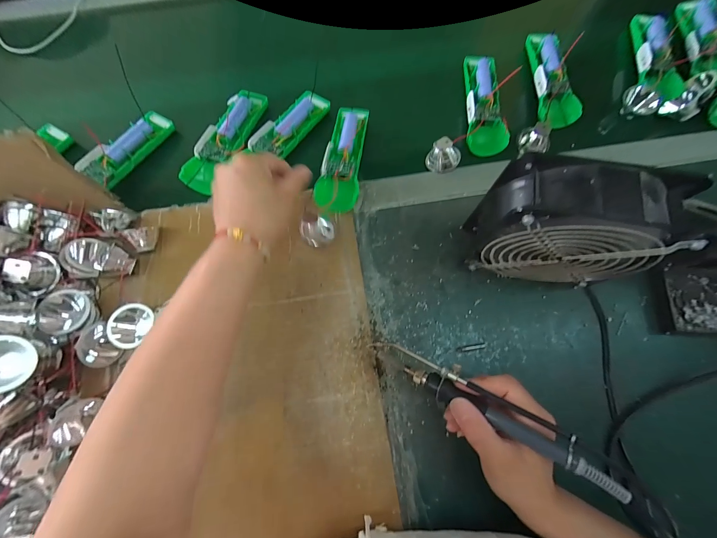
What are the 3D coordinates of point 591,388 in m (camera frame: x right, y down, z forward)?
(0.244, 0.124, 0.318)

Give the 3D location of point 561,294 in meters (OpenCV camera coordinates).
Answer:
(0.228, 0.029, 0.343)

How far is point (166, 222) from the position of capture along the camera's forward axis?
14.34 inches

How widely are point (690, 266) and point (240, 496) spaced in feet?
1.610

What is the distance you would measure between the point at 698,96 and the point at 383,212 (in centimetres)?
37.8

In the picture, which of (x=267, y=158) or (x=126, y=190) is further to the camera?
(x=126, y=190)

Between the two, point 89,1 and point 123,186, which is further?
point 89,1

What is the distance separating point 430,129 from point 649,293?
32.9 cm

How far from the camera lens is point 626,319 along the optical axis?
327 millimetres

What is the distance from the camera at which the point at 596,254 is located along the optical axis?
256 mm

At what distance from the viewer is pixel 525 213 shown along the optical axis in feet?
0.729

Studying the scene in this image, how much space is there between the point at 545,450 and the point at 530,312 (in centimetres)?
15.4

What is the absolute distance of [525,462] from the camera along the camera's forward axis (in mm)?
233

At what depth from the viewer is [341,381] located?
0.320m

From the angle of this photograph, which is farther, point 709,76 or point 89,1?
point 89,1

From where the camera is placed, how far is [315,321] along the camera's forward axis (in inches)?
13.27

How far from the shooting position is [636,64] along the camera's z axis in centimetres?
37.8

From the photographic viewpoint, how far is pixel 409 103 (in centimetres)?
44.4

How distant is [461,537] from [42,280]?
445mm

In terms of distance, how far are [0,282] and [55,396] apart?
11.8cm

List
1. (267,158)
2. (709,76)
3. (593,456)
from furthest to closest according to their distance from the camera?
(709,76) → (267,158) → (593,456)

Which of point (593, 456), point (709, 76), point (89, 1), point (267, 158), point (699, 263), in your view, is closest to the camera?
point (593, 456)

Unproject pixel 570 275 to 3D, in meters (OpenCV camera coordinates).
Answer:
(0.217, 0.007, 0.311)
